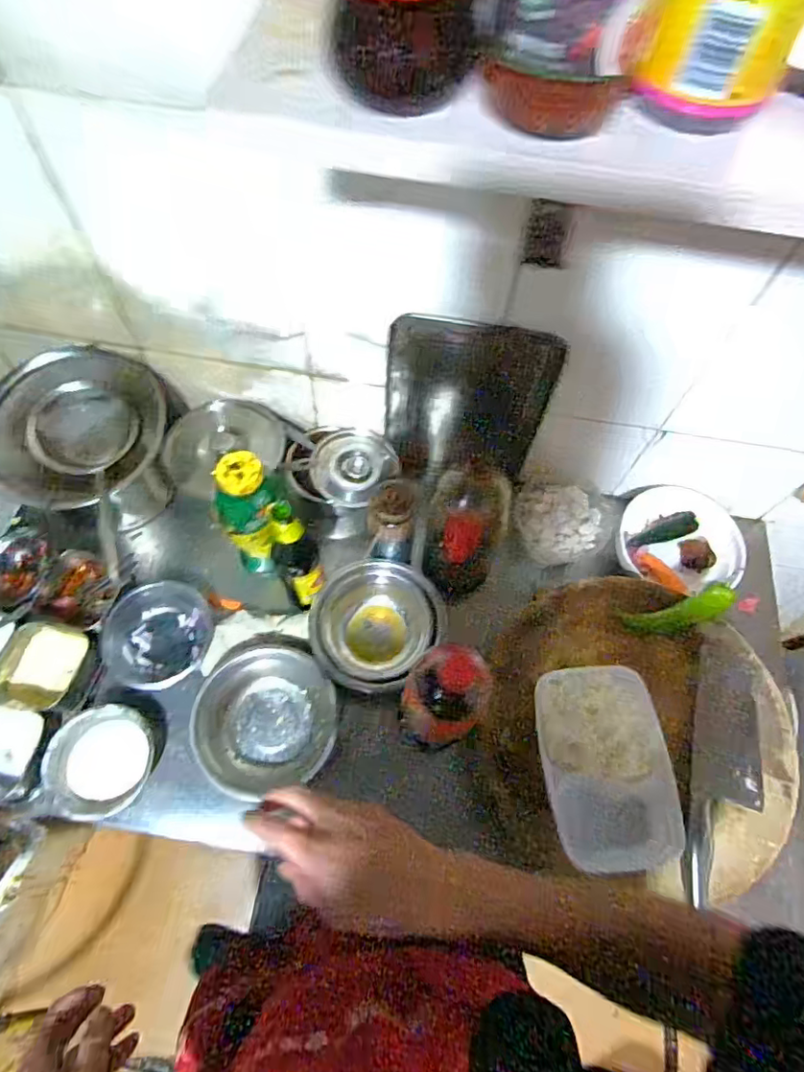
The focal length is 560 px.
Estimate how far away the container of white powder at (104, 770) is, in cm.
71.7
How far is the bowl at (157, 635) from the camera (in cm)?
79.3
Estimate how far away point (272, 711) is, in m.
0.710
